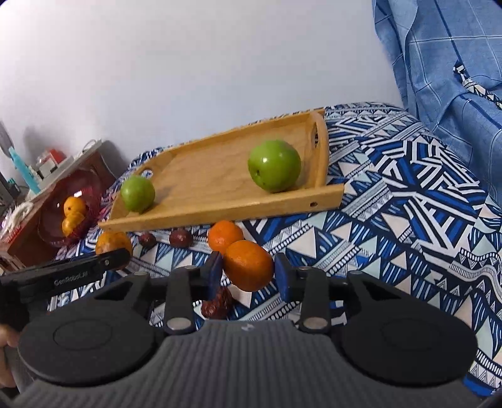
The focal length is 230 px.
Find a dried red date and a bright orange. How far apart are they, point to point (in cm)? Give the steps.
Dried red date: pixel (216, 308), depth ≈ 17.2 cm
Bright orange: pixel (223, 233), depth ≈ 22.0 cm
Difference across the image ≈ 5.5 cm
Depth difference = 22.0 - 17.2 = 4.8 cm
Total distance = √(difference across the image² + depth difference²) = √(5.5² + 4.8²) = 7.3 cm
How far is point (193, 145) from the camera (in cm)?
49.4
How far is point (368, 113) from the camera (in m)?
0.410
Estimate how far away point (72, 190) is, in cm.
49.4
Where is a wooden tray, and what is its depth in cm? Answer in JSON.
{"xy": [203, 183], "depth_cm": 35.4}
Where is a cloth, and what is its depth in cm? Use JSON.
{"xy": [415, 221], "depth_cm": 18.3}
